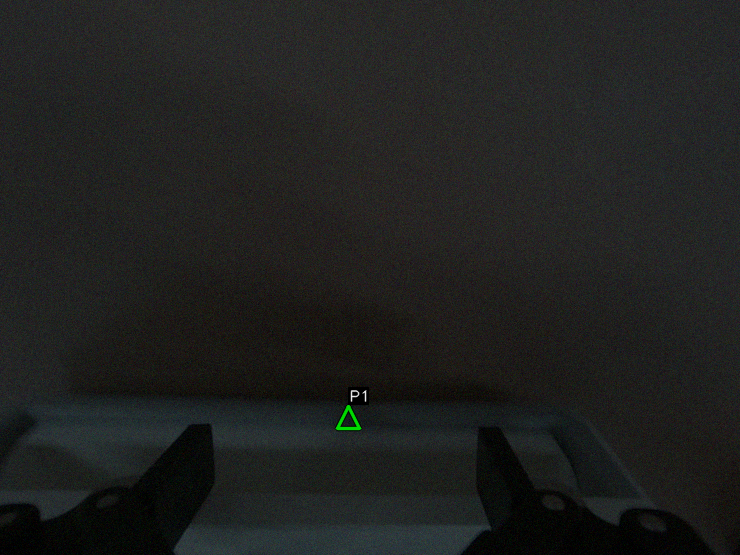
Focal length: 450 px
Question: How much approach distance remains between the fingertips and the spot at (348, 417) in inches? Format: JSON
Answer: {"value_in": 1.9}

